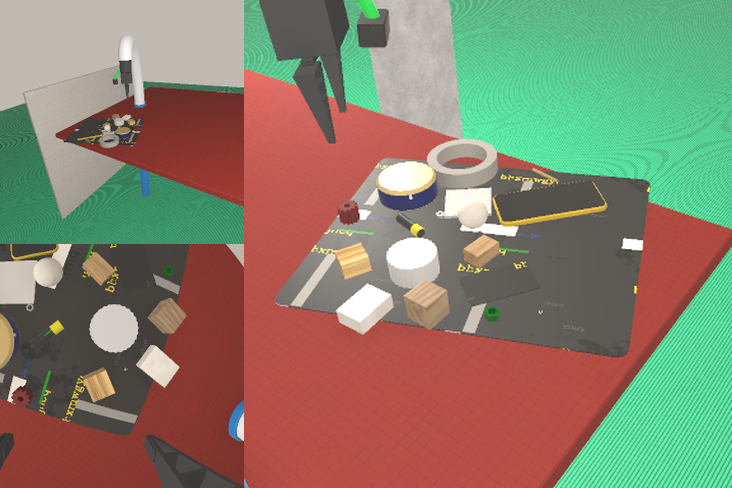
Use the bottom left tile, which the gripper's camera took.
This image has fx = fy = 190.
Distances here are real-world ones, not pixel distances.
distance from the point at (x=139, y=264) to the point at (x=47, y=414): 26.5 centimeters
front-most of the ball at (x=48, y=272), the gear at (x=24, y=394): the ball
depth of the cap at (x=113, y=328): 24.0 centimeters
